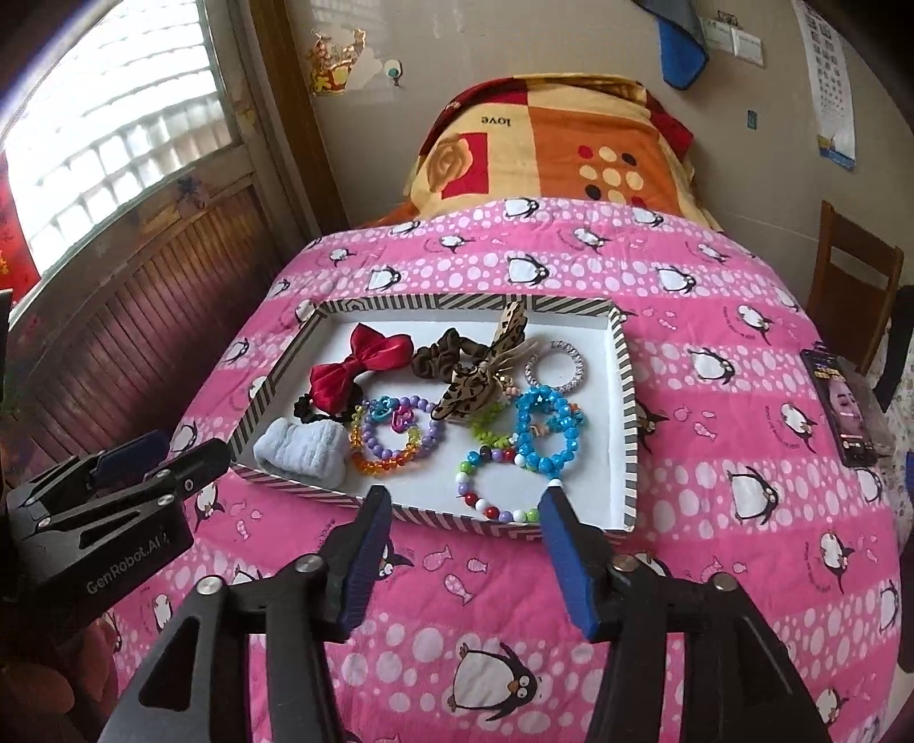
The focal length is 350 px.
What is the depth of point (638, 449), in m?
0.248
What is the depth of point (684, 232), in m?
0.402
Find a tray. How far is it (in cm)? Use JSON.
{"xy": [601, 480], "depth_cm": 23.7}
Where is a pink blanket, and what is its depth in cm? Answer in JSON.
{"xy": [747, 488], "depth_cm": 20.6}
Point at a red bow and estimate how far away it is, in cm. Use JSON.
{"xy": [376, 352], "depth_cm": 33.2}
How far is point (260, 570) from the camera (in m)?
0.226
